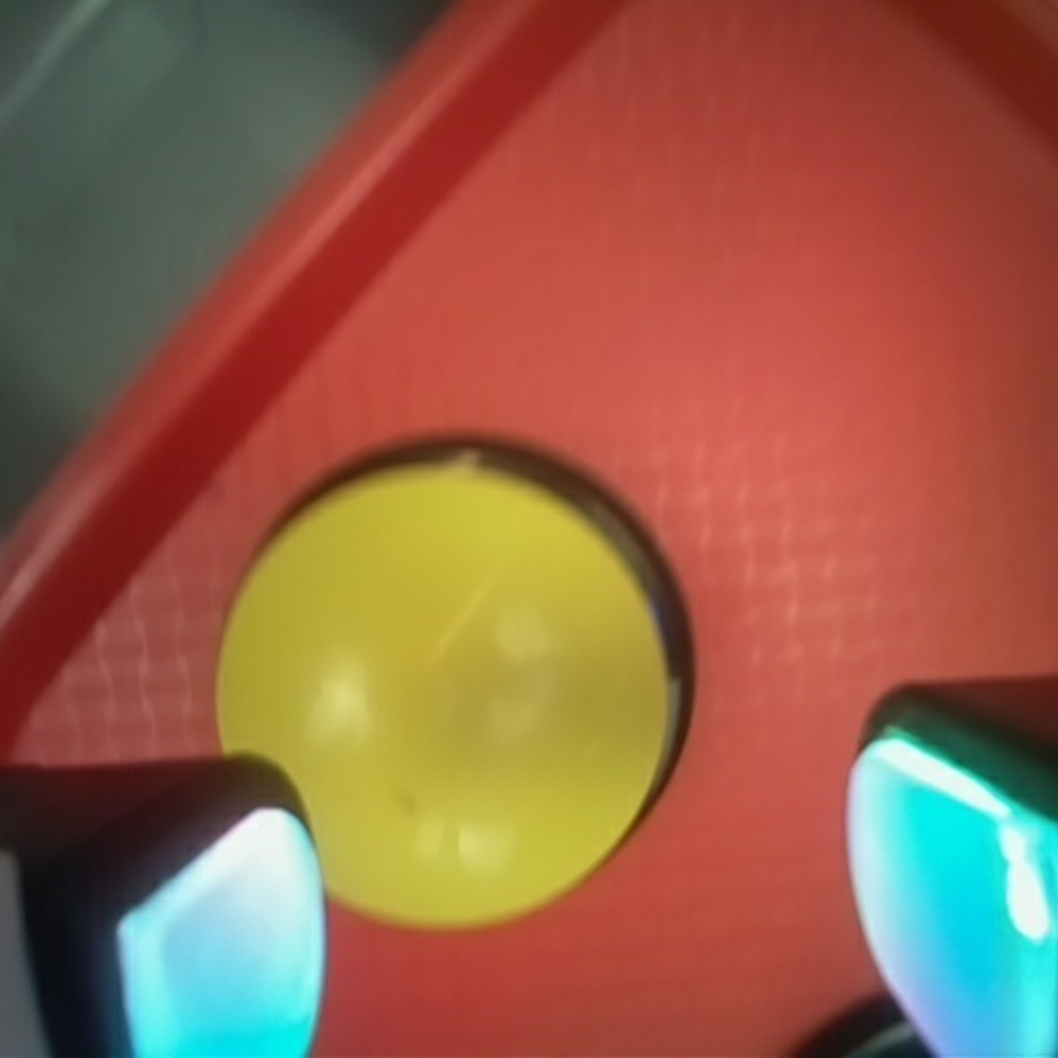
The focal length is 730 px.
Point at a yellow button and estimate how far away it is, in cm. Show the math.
Pixel: (448, 695)
Edges: (324, 489), (596, 866)
Span in pixels = √((596 − 324)² + (866 − 489)²) = 465 px
Real span ≈ 7.3 cm
Depth = focal length × real span ÷ span in pixels = 730 × 7.3 ÷ 465 = 11.5 cm
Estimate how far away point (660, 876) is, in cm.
14.7
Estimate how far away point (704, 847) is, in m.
0.15
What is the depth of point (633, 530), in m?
0.14
